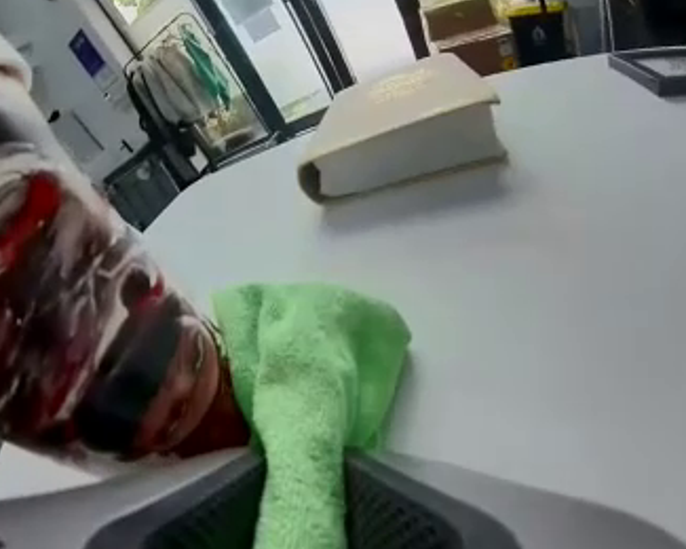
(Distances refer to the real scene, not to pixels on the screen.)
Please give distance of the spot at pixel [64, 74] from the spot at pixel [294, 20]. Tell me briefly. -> ~8.8 feet
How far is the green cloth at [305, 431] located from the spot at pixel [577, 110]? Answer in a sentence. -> They're about 1.1 feet apart.
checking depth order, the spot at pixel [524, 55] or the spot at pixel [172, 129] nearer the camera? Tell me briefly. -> Closer: the spot at pixel [524, 55]
